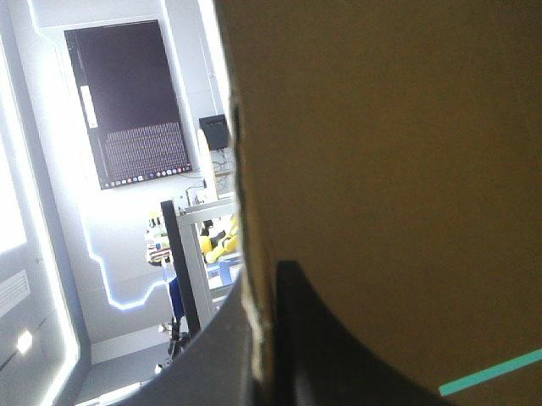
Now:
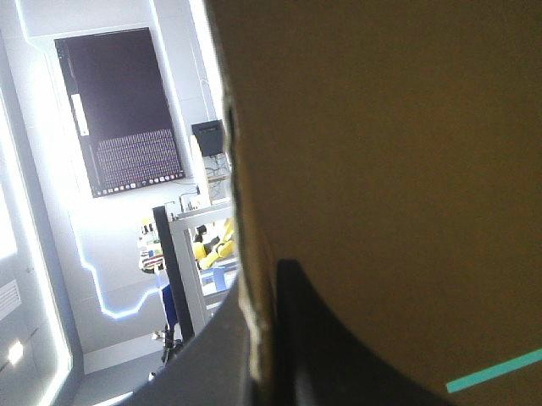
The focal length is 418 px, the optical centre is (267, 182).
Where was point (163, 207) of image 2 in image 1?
[170, 201]
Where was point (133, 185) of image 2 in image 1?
[140, 178]
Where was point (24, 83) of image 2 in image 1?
[33, 75]
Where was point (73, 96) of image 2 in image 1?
[82, 88]
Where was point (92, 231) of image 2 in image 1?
[100, 223]
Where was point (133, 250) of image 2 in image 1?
[140, 243]
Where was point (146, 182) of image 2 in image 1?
[153, 175]
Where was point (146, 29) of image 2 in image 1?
[155, 21]
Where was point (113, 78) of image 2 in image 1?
[122, 70]
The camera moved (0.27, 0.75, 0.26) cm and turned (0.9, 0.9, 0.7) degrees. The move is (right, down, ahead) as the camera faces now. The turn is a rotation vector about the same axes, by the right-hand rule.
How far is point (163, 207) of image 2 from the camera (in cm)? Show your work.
Same point in image 1: (170, 201)
Lens distortion: small
Without the rotation = (170, 201) rotated by (-0.9, -0.9, -0.7) degrees = (163, 209)
Parallax in y = 209 − 207 = 2 px, too small to triangulate
Depth ≈ 174.7 cm
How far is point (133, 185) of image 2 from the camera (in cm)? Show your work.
Same point in image 1: (140, 178)
Lens distortion: small
Without the rotation = (140, 178) rotated by (-0.9, -0.9, -0.7) degrees = (133, 186)
Parallax in y = 186 − 185 = 1 px, too small to triangulate
Depth ≈ 515.5 cm
